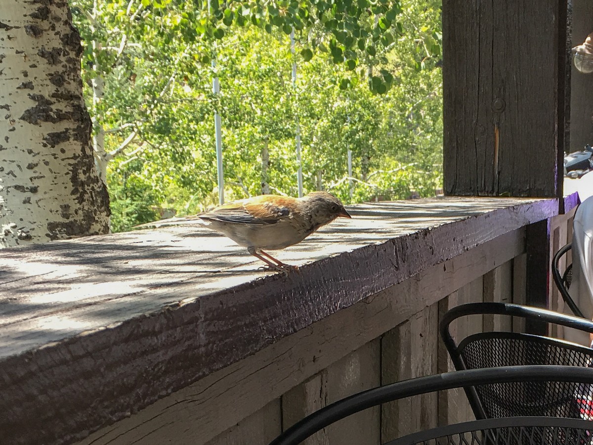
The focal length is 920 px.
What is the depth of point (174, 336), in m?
0.485
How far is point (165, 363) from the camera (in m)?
0.482
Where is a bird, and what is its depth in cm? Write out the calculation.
Position in the image: (268, 222)
Edge pixels: (134, 227), (350, 216)
Apparent size = sqrt((350 - 134)^2 + (227 - 216)^2) = 216 px
Real size ≈ 15.0 cm
Distance from the camera = focal length * real size / apparent size = 920 * 15.0 / 216 = 63.9 cm
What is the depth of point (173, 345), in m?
0.485
